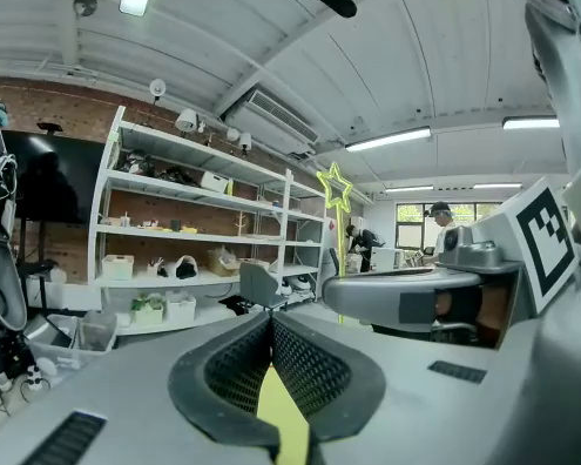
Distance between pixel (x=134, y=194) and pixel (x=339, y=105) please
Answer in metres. 2.96
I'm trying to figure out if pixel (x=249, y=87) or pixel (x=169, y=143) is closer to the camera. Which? pixel (x=169, y=143)
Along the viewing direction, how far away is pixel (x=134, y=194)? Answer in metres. 1.55
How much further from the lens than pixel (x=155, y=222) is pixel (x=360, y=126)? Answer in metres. 1.30
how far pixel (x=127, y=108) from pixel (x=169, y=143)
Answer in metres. 1.02
